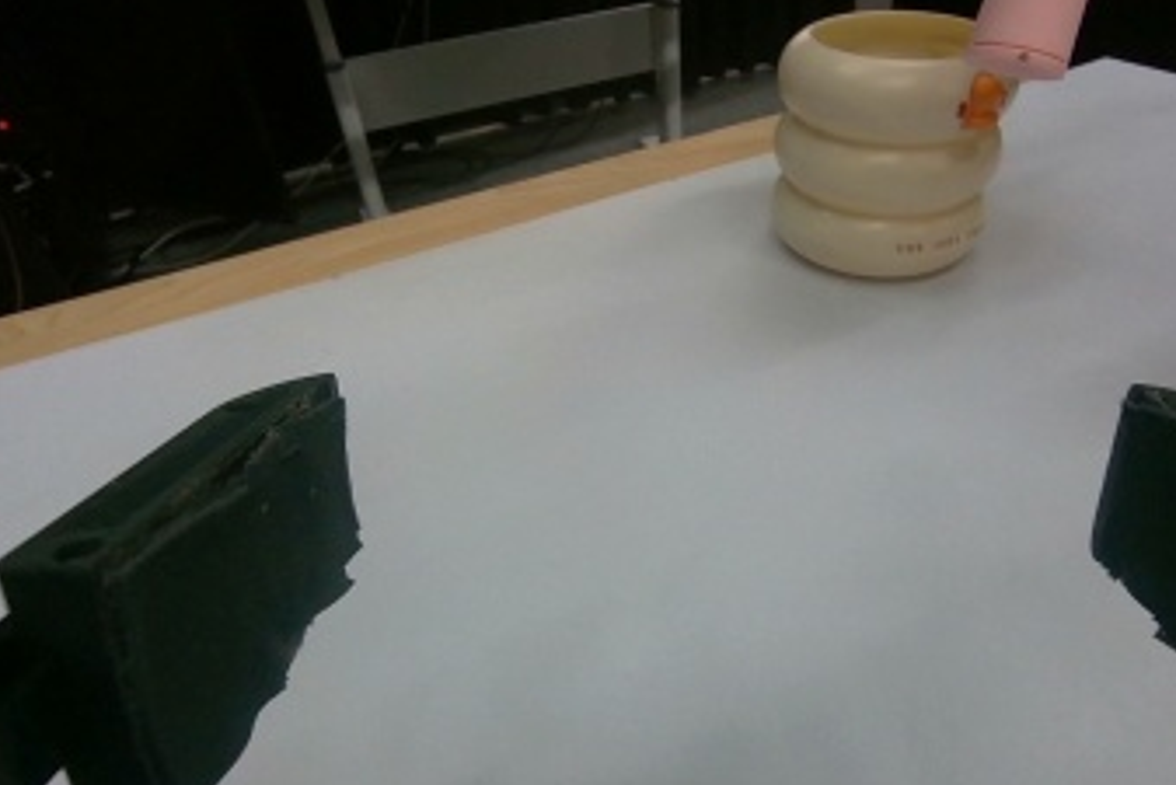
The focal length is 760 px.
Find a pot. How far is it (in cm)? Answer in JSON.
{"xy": [881, 155], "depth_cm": 31.8}
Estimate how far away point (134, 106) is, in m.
1.547
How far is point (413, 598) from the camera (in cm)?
23.0
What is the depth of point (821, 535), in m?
0.242
